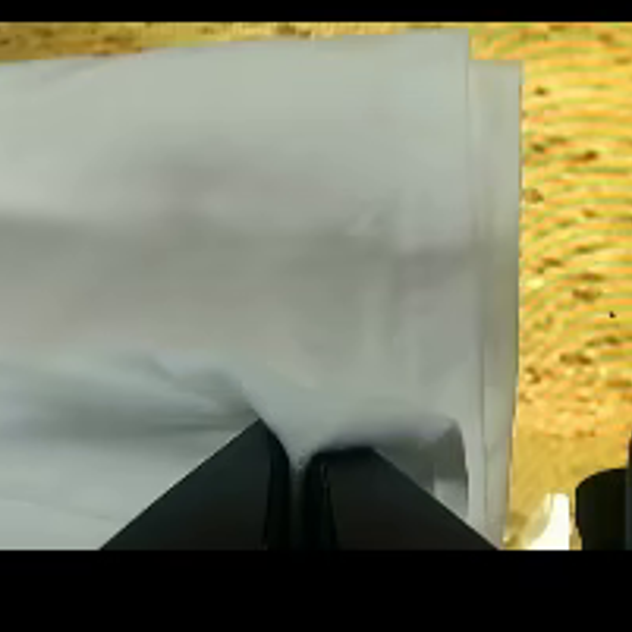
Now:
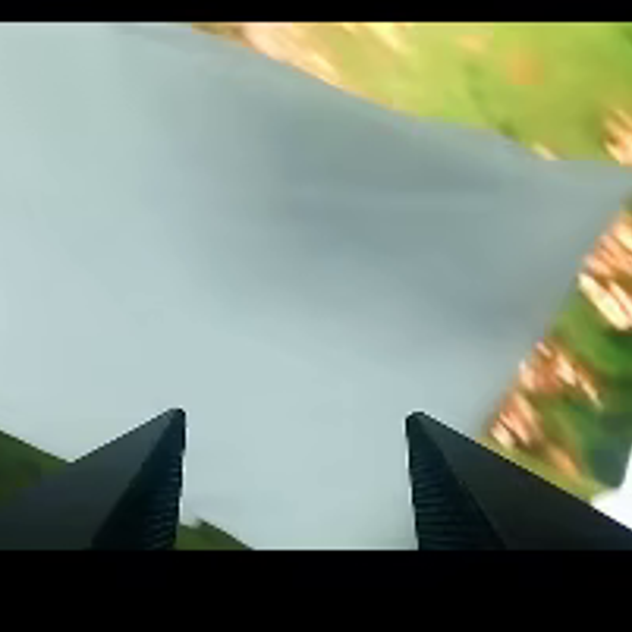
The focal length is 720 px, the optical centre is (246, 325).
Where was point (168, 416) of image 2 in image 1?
on the gripper
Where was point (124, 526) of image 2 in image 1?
on the gripper
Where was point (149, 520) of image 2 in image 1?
on the gripper
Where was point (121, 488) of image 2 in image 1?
on the gripper
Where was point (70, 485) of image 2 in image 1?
on the gripper
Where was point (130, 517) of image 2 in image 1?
on the gripper
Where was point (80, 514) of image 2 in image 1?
on the gripper
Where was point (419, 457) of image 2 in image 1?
on the gripper
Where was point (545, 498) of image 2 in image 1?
on the gripper
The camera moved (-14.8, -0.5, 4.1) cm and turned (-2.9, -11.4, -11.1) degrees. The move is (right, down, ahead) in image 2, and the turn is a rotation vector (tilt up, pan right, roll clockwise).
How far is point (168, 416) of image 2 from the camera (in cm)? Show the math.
In image 1: it moves with the camera, so can't triangulate
Depth: about 15.9 cm
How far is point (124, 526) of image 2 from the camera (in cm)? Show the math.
In image 1: it moves with the camera, so can't triangulate
Depth: about 12.3 cm
